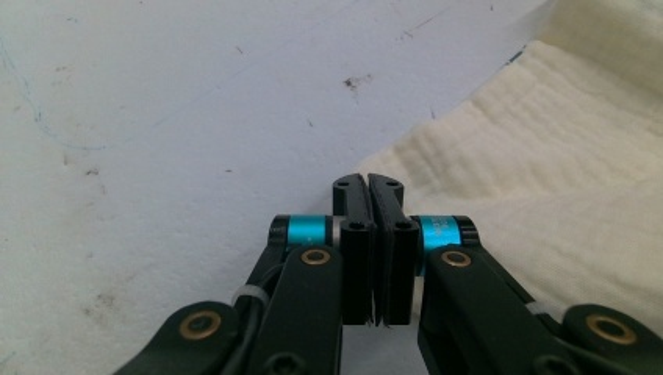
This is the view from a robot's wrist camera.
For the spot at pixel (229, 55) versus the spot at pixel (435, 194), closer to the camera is the spot at pixel (435, 194).
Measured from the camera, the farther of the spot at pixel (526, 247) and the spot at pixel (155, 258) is the spot at pixel (155, 258).
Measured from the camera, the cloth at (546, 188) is 127mm away.
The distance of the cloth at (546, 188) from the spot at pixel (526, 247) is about 41mm.
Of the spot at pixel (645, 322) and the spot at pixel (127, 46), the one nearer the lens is the spot at pixel (645, 322).
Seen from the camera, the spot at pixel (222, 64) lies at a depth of 160mm.
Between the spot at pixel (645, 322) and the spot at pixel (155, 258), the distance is 158mm.
